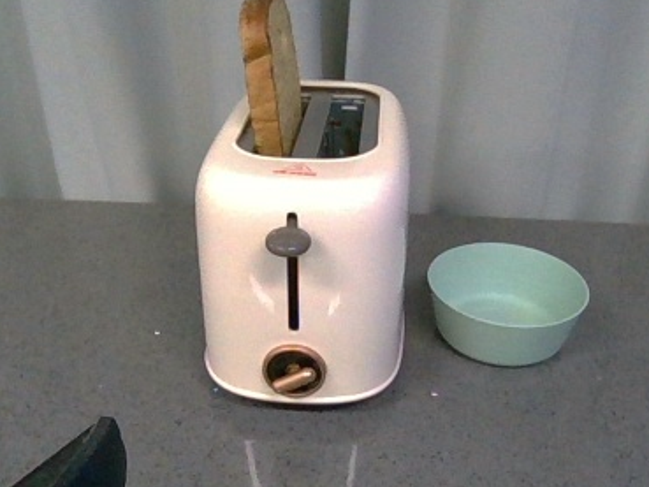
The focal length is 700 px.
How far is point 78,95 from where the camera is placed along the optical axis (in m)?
0.68

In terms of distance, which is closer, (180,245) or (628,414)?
(628,414)

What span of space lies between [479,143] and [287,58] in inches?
10.99

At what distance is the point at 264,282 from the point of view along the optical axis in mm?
400

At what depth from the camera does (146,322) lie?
54.7 cm

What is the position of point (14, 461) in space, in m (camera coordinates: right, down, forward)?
(-0.186, 0.131, 0.414)

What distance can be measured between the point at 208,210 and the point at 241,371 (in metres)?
0.11

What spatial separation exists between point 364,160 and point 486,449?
19.4 cm

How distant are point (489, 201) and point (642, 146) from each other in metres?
0.15

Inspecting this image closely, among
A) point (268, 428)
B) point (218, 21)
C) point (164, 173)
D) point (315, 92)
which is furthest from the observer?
point (164, 173)

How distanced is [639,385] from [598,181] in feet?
0.93

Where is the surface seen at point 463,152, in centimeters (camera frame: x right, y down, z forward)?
(13.9, -9.0, 70.7)

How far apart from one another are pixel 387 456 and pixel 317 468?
1.78 inches

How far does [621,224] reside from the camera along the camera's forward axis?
73.4 centimetres

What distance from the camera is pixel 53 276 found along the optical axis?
2.007 feet

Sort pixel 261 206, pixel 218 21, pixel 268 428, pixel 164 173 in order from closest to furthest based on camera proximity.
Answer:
pixel 261 206
pixel 268 428
pixel 218 21
pixel 164 173

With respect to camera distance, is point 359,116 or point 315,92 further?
point 315,92

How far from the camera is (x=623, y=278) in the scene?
630mm

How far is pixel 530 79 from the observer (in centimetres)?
65.6

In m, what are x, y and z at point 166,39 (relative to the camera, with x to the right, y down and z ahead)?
(-0.148, -0.190, 0.676)

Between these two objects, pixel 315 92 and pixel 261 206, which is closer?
pixel 261 206

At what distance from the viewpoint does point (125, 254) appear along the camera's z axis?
650mm

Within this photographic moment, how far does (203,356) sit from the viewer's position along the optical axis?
20.06 inches
